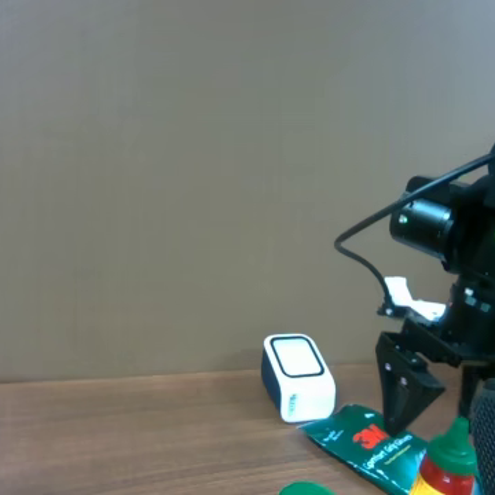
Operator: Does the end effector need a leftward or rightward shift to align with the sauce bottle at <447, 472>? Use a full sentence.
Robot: The sauce bottle at <447, 472> is positioned to the gripper's right.
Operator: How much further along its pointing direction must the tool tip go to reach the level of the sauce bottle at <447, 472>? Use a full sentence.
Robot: The along-axis distance from the fingertips to the sauce bottle at <447, 472> works out to 20.3 cm.
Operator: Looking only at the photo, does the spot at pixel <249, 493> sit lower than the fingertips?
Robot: Yes.
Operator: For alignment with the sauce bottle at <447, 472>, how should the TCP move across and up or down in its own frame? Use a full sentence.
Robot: To line the gripper up with the sauce bottle at <447, 472> in its own frame, it should move 18.8 cm to the right and 28.9 cm down.
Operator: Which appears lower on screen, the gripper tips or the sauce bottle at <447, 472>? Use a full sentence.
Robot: In the shot, the sauce bottle at <447, 472> appears lower than the gripper tips.
